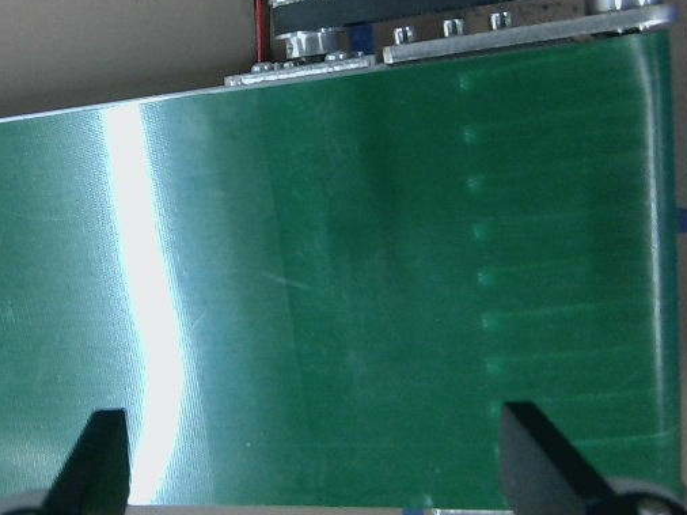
aim check on the green conveyor belt, tolerance 1 centimetre
Write 1 for yes and 0 for no. Answer: 0
Is the green conveyor belt still farther away than 13 centimetres along the line the tool tip is pointing? Write 1 for yes and 0 for no. Answer: 0
